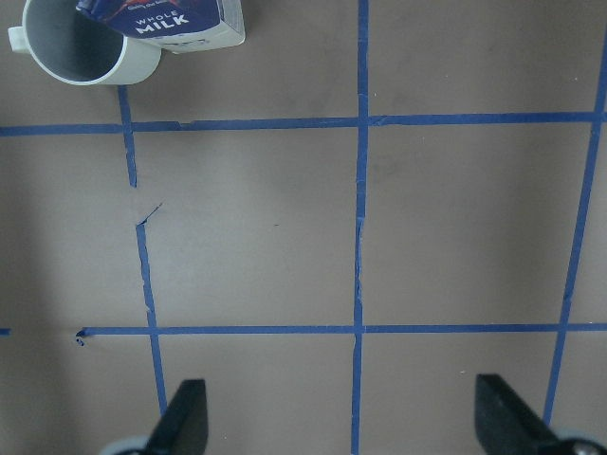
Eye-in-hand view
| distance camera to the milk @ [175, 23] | 0.301 m |
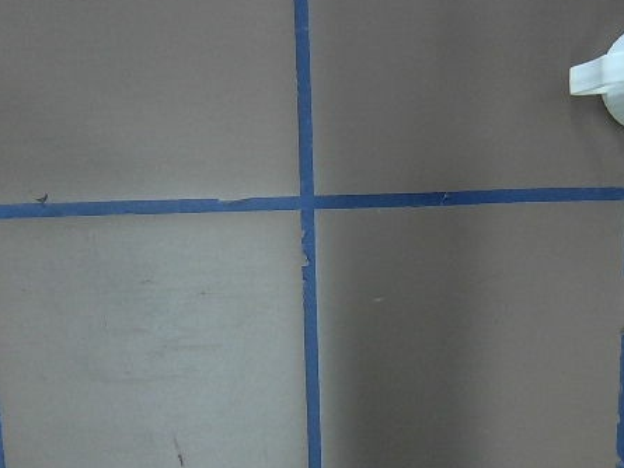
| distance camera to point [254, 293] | 0.485 m |
